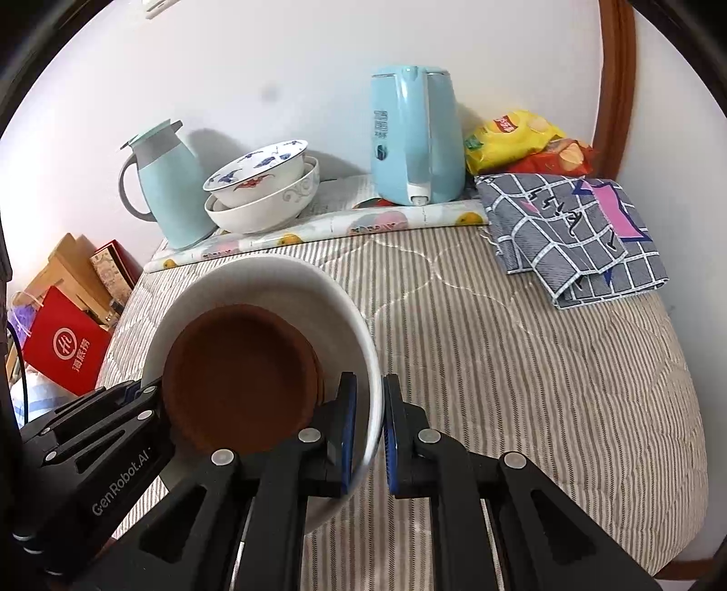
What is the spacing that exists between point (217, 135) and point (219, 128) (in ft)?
0.053

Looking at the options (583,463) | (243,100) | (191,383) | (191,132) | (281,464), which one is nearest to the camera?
(281,464)

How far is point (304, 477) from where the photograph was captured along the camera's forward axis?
0.064m

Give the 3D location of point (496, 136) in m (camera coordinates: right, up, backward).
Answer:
(0.202, 0.275, -0.348)

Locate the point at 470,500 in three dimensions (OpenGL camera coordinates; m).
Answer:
(0.024, -0.045, -0.051)

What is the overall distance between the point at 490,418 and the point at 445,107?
359 mm

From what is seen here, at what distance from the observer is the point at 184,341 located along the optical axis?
0.106m

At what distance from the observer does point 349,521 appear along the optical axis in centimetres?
17.9

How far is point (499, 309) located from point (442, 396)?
0.373ft

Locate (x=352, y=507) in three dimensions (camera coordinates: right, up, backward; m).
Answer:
(-0.014, -0.161, -0.187)

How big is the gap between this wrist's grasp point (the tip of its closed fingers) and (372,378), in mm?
43

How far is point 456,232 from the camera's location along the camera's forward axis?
352 millimetres

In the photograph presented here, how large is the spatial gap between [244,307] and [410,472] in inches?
3.75

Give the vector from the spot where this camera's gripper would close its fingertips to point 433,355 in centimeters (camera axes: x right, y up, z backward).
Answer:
(6.0, -0.6, -12.8)

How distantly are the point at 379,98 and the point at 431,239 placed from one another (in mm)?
206

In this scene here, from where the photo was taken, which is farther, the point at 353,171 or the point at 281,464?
the point at 353,171

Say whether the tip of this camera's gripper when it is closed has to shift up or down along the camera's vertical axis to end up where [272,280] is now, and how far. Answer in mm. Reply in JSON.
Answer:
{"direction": "up", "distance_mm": 51}

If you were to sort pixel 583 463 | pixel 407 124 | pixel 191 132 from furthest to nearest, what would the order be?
1. pixel 191 132
2. pixel 407 124
3. pixel 583 463

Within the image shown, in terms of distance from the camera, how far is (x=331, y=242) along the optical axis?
0.373 m

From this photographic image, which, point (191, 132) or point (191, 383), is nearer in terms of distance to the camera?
point (191, 383)

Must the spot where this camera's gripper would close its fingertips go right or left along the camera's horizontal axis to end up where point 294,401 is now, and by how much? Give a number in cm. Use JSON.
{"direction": "left", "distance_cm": 3.3}

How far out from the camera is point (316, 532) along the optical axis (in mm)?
175

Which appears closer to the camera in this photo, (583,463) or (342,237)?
(583,463)

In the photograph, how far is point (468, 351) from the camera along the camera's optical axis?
0.254m

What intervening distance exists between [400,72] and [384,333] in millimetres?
285

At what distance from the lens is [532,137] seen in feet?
1.035

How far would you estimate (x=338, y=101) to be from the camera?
379mm
